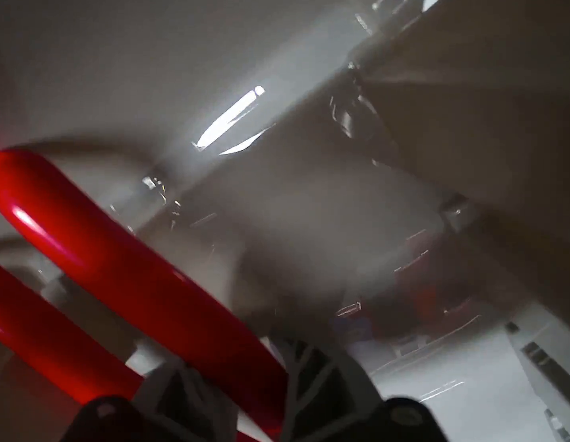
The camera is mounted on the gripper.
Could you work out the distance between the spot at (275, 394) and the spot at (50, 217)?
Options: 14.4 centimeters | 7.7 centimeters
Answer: 7.7 centimeters
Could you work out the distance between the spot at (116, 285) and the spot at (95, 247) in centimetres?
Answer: 1.1 centimeters
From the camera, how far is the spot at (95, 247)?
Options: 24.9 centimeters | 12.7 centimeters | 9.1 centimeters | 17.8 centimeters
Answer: 9.1 centimeters
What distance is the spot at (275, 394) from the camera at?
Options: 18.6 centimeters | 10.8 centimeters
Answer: 10.8 centimeters
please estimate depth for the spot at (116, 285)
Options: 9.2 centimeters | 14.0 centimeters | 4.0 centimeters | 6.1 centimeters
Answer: 9.2 centimeters
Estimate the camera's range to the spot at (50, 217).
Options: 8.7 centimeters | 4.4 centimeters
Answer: 8.7 centimeters
